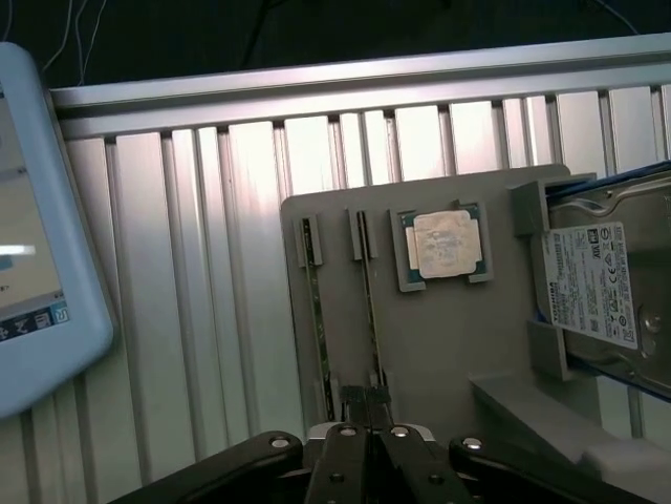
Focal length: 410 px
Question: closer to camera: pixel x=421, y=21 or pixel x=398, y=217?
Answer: Pixel x=398, y=217.

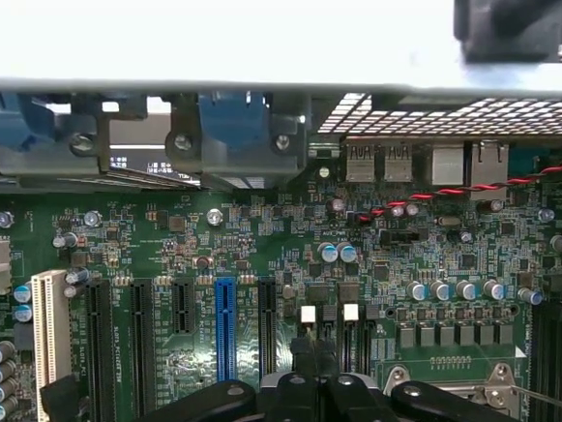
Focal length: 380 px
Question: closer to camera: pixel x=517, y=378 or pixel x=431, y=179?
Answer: Pixel x=431, y=179.

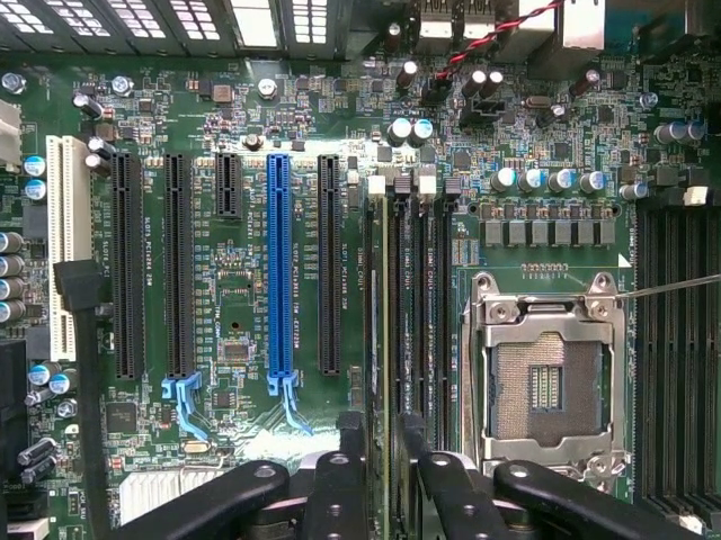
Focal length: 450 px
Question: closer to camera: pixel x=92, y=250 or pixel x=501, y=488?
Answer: Pixel x=501, y=488.

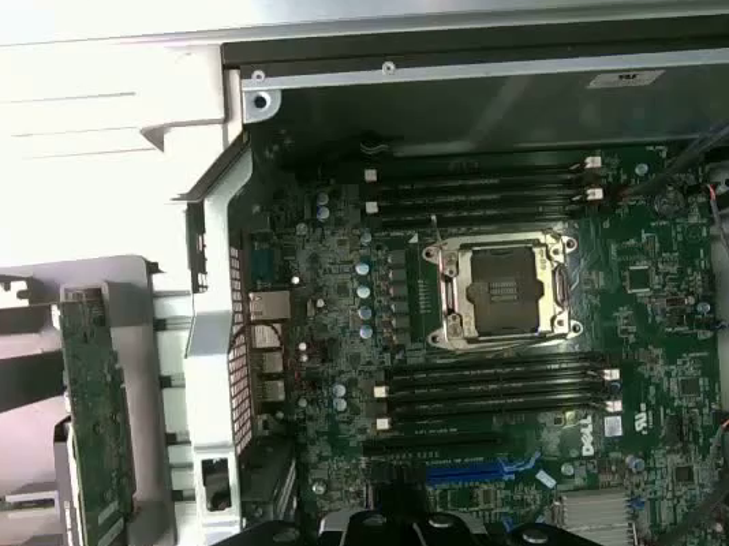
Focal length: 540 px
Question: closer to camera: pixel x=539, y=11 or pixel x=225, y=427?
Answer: Pixel x=225, y=427.

